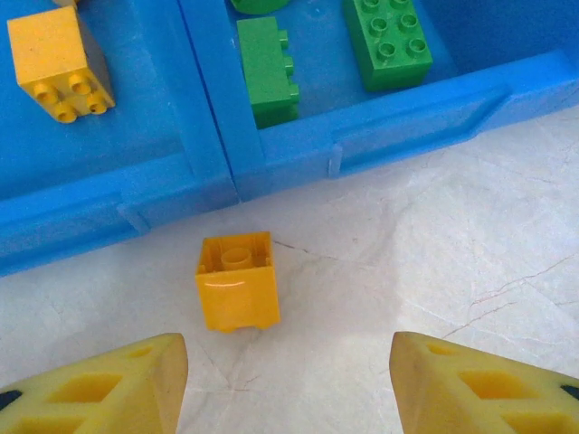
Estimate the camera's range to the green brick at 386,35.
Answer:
0.186 meters.
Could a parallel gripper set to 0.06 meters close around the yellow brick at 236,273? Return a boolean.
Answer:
True
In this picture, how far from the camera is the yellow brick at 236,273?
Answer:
0.140 meters.
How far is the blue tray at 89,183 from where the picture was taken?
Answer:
0.123 meters.
